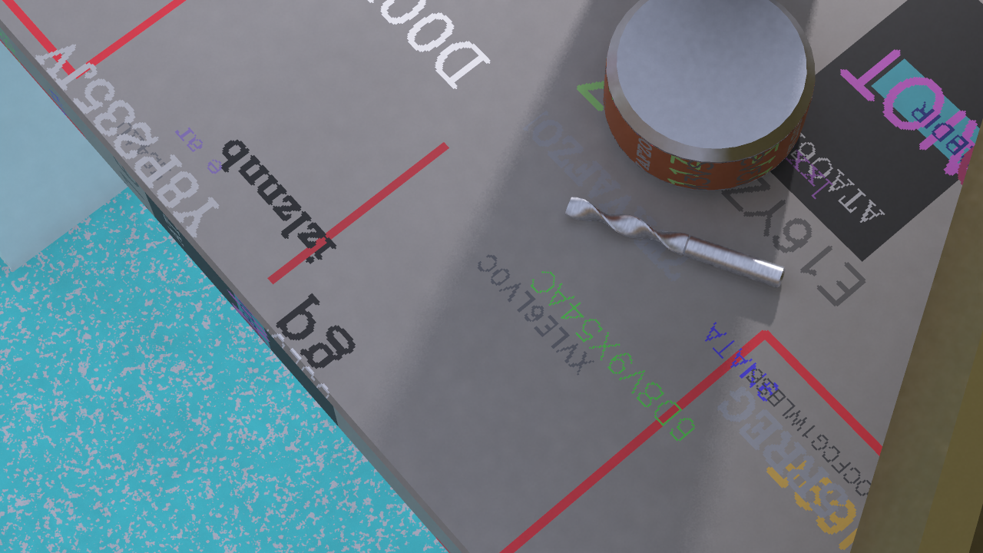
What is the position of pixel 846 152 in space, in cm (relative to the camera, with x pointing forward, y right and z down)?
(81.9, 14.8, -5.2)

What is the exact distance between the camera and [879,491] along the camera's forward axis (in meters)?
0.712

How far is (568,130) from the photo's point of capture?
2.702 ft

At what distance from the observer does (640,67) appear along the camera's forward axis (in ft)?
2.609

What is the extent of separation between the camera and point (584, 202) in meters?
0.802

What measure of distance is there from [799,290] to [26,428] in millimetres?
953

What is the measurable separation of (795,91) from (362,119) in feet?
0.592

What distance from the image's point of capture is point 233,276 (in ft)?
2.623

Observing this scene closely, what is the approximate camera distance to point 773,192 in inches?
31.97

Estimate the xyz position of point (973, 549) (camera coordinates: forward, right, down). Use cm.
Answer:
(75.0, 18.4, 10.4)

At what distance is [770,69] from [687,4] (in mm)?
44

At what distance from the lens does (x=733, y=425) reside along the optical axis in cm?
77.3

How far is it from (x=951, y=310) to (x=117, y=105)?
36.3 centimetres

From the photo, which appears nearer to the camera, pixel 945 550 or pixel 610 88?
pixel 945 550

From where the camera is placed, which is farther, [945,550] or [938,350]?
[938,350]

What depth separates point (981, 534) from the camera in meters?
0.753

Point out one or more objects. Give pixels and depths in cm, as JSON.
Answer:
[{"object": "can", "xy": [708, 89], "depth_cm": 79.1}]
